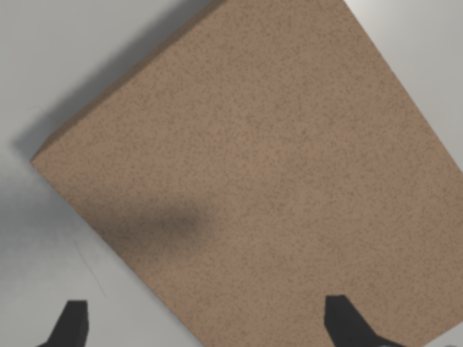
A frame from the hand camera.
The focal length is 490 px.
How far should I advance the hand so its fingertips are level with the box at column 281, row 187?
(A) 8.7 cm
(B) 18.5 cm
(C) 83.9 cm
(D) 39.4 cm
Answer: A
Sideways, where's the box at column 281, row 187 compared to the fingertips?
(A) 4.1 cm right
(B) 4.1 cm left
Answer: A
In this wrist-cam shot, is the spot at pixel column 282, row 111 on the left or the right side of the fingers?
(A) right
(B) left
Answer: A
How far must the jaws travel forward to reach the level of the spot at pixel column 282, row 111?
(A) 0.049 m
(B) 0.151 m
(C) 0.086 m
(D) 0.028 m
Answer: C
